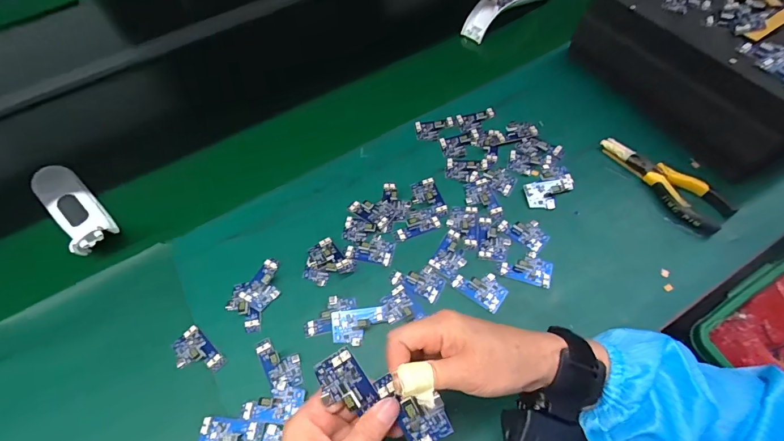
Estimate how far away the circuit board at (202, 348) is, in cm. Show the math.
Endpoints: (185, 331), (219, 369)
True size ≈ 5.4 cm
Size in pixels = sqrt((219 - 185)^2 + (369 - 331)^2) = 51 px
Focal length ≈ 400 px
Depth = focal length * true size / size in pixels = 400 * 5.4 / 51 = 42.4 cm
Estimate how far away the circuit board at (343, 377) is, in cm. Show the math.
Endpoints: (324, 358), (362, 414)
True size ≈ 4.9 cm
Size in pixels = sqrt((362 - 324)^2 + (414 - 358)^2) = 68 px
Depth = focal length * true size / size in pixels = 400 * 4.9 / 68 = 28.8 cm
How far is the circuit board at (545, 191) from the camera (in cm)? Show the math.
Endpoints: (525, 198), (573, 186)
True size ≈ 6.1 cm
Size in pixels = sqrt((573 - 525)^2 + (198 - 186)^2) = 49 px
Depth = focal length * true size / size in pixels = 400 * 6.1 / 49 = 49.8 cm
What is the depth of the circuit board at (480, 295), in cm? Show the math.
Endpoints: (457, 275), (501, 305)
True size ≈ 5.8 cm
Size in pixels = sqrt((501 - 457)^2 + (305 - 275)^2) = 53 px
Depth = focal length * true size / size in pixels = 400 * 5.8 / 53 = 43.8 cm
